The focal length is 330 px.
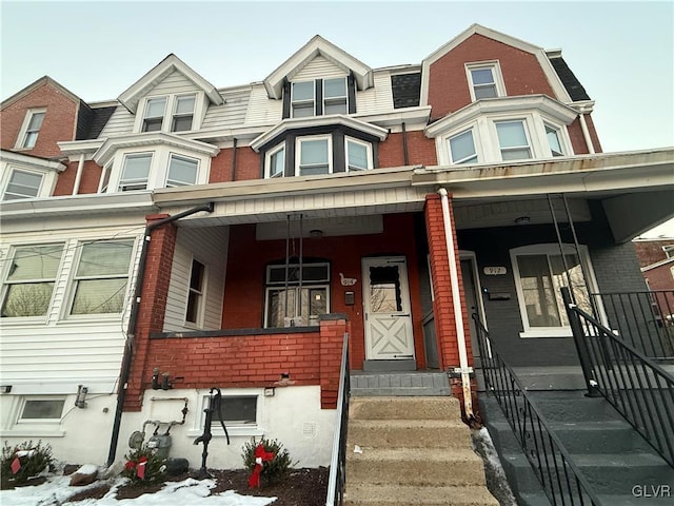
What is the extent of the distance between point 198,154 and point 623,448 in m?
9.35

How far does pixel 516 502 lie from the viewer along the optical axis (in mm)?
3021

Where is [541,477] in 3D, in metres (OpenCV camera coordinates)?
(1.80, 1.96, 2.88)

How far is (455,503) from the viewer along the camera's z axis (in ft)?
9.12

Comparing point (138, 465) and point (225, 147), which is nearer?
point (138, 465)

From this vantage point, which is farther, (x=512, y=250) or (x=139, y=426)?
(x=512, y=250)

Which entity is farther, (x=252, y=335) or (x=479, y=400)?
(x=252, y=335)

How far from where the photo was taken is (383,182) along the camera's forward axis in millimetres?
5309

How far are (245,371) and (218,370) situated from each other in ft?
1.43

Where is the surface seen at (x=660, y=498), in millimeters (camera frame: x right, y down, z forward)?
(2938, 2221, 2973)

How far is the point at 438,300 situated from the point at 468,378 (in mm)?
1107

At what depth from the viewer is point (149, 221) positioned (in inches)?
233

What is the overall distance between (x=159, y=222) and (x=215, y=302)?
259 cm

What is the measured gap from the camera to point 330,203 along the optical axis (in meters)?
5.55

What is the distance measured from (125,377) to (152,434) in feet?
3.10

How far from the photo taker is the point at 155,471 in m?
4.11

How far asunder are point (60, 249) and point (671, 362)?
34.4ft

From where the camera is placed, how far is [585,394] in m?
4.16

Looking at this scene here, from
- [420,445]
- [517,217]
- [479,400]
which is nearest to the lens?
[420,445]

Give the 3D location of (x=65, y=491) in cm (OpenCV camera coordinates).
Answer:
(-325, 286, 392)

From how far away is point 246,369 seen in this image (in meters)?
4.84

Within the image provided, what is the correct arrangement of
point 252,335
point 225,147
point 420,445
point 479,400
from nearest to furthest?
point 420,445, point 479,400, point 252,335, point 225,147

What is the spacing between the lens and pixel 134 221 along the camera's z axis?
600 cm
